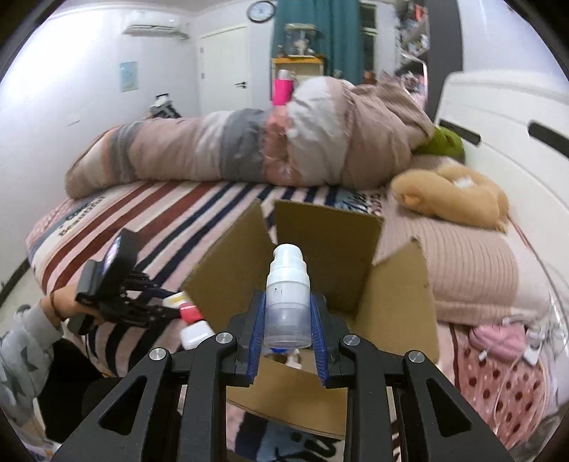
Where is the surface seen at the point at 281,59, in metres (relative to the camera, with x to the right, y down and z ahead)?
(-0.039, -2.303, 2.034)

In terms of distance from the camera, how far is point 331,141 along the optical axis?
1.745 feet

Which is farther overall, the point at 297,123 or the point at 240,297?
the point at 297,123

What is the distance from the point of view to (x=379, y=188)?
0.67 meters

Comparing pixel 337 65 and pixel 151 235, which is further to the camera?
pixel 337 65

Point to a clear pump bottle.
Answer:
(288, 299)

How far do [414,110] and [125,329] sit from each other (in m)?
0.90

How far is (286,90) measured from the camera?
7.182 ft

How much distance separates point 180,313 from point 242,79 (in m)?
3.39

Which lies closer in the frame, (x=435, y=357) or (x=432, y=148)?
(x=435, y=357)

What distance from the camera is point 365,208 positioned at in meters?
0.59

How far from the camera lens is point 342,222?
24.1 centimetres

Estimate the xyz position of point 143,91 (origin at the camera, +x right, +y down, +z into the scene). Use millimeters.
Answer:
(-1784, -1921, 1847)

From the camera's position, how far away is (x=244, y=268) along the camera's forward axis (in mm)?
236

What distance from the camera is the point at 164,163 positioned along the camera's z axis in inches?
26.47

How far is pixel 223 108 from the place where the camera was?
2.89m

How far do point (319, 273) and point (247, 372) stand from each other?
9.57 inches

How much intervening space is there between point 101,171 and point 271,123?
763 millimetres
